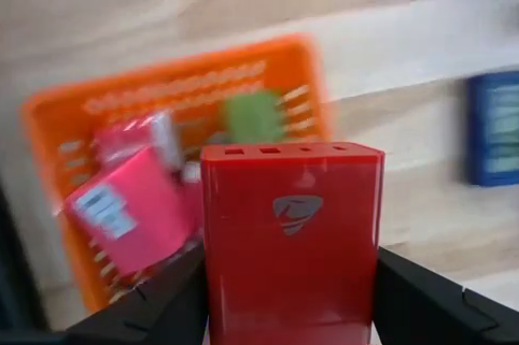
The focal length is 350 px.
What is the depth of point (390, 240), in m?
0.20
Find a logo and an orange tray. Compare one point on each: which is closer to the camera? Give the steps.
Logo: at (295, 209), depth ~ 8.4 cm
Orange tray: at (62, 119), depth ~ 13.6 cm
Depths: 8.4 < 13.6
Closer: logo
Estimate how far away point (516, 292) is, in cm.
21.7
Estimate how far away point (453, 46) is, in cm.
18.6
